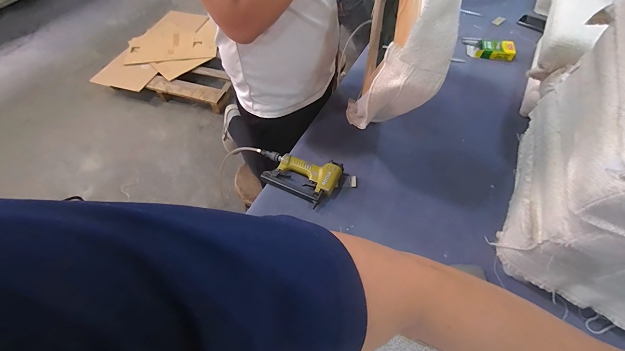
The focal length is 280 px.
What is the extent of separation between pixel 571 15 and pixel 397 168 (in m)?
0.592

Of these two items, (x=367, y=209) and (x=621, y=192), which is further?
(x=367, y=209)

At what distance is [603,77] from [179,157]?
6.664 feet

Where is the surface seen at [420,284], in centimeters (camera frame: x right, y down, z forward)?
(8.0, 8.0, 20.4)

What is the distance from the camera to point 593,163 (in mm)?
388

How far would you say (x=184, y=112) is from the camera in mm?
1914

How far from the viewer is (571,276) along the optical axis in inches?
19.82

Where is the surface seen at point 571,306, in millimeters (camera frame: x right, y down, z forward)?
(529, 268, 567)

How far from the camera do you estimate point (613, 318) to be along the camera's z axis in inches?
20.67

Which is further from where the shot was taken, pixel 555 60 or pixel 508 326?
pixel 555 60

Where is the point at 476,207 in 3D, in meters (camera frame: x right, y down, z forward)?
(0.418, 0.081, 0.708)

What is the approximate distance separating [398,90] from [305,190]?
35.7 cm

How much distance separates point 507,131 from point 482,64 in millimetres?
327

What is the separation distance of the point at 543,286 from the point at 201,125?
1.885 m

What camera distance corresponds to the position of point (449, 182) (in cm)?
74.5

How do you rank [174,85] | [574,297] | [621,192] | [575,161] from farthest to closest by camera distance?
[174,85] → [574,297] → [575,161] → [621,192]

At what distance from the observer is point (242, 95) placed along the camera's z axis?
80.0 centimetres

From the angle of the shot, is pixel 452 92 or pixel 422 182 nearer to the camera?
pixel 422 182

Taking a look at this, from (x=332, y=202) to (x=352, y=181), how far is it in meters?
0.084

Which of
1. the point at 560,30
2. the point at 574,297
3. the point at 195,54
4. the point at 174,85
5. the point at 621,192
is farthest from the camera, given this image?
the point at 195,54

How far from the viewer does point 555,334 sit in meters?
0.220

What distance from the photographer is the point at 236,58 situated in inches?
27.58

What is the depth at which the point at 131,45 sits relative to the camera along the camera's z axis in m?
2.103
